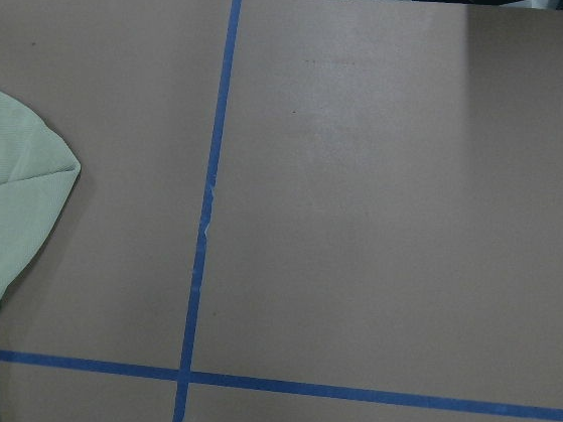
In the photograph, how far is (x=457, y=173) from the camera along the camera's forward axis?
460 mm

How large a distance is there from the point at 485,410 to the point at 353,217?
20.5cm

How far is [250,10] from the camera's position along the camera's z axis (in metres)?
0.50

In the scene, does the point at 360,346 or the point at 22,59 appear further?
the point at 22,59

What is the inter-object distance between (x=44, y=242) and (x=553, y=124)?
51.6cm

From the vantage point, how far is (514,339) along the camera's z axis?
0.43 meters

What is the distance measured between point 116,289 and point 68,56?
257 millimetres

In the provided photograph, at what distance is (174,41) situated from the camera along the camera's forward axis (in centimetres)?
49.4

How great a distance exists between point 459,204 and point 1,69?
0.50m

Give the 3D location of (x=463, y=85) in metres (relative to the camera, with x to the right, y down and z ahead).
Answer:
(0.186, -0.128, 0.479)

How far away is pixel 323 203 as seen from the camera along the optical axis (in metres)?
0.46

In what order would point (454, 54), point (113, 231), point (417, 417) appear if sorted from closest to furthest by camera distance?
1. point (417, 417)
2. point (113, 231)
3. point (454, 54)

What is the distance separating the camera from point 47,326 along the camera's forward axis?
1.424 feet

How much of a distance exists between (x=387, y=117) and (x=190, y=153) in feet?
0.66

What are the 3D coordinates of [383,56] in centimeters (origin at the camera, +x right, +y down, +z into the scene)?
(10.6, -16.1, 48.7)

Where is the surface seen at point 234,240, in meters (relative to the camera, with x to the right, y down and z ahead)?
(-0.046, 0.028, 0.449)

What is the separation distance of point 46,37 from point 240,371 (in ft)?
1.33

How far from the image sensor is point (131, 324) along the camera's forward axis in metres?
0.43

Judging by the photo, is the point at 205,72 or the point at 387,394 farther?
the point at 205,72

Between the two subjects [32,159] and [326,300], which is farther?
[32,159]

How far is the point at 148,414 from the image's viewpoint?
417 millimetres

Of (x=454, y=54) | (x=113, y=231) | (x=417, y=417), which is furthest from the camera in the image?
(x=454, y=54)

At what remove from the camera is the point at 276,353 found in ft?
1.40
